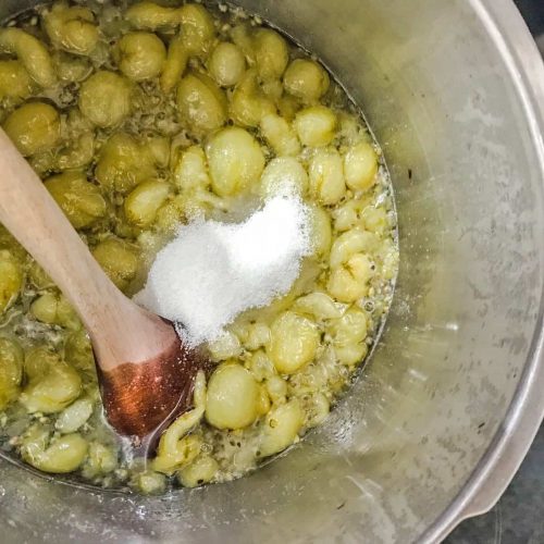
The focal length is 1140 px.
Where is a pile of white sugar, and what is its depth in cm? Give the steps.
Position in the image: (226, 268)
Edge pixels: (155, 311), (307, 220)
Apparent size = √((307 − 155)² + (311 − 220)²) = 177 px
Physical size ≈ 7.5 cm
Depth = focal length × physical size / apparent size = 1140 × 7.5 / 177 = 48.3 cm
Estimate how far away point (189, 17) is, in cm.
48.8
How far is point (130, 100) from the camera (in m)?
0.487
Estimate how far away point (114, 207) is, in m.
0.485
